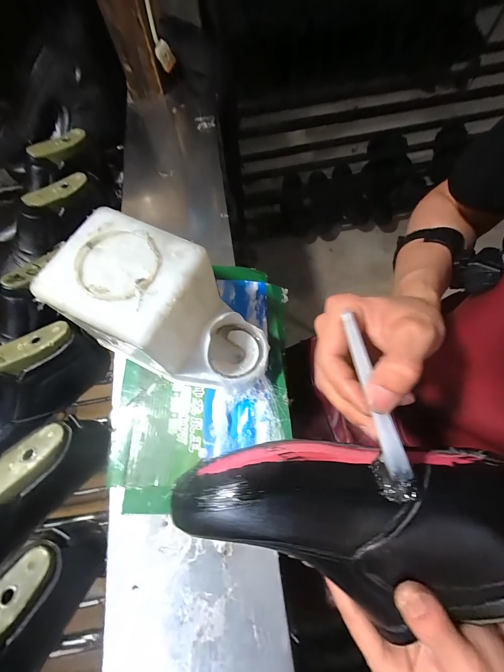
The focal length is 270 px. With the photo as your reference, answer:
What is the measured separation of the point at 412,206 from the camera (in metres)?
1.469

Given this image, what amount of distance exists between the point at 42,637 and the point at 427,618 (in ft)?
1.405

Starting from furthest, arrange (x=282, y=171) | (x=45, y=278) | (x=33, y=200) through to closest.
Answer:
(x=282, y=171)
(x=33, y=200)
(x=45, y=278)

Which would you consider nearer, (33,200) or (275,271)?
(33,200)

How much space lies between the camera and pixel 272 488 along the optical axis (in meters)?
0.206

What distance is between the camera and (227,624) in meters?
0.313

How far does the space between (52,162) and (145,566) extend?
0.698m

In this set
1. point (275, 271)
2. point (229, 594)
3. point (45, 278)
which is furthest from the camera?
point (275, 271)

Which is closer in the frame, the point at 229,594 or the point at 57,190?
the point at 229,594

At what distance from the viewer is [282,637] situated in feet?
1.000

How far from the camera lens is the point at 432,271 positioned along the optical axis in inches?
10.21

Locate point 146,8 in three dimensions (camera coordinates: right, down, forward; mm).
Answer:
(-227, -704, 573)

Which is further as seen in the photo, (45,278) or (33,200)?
(33,200)

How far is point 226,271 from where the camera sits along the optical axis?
46.8cm

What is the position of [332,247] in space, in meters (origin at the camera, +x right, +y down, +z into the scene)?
(0.447, -0.489, 1.471)

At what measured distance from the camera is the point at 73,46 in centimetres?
58.8

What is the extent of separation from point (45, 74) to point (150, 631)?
3.086 feet

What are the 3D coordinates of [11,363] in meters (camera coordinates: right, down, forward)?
(-0.314, 0.035, 0.348)

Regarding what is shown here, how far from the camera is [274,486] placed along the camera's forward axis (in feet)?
0.679

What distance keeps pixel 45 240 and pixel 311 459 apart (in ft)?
1.864

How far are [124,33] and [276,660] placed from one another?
1.117 meters

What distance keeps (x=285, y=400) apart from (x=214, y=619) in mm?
267

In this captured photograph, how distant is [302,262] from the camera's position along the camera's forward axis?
4.737 feet
